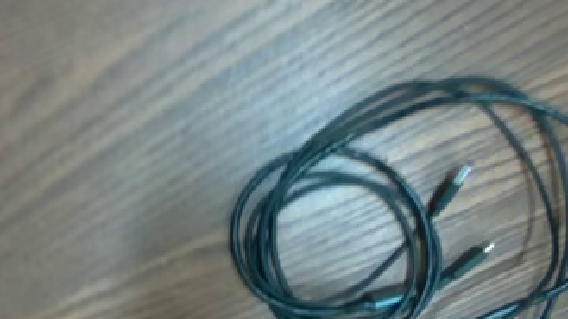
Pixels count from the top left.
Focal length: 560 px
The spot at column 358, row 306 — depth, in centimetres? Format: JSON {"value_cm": 30.9}
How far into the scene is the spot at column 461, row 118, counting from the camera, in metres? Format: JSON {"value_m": 0.329}
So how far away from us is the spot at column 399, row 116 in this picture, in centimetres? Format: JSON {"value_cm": 31.8}
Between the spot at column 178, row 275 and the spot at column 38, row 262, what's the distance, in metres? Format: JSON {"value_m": 0.077}
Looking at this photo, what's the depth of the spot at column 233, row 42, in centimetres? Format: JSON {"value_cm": 32.7}
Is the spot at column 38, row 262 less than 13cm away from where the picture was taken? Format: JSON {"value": false}
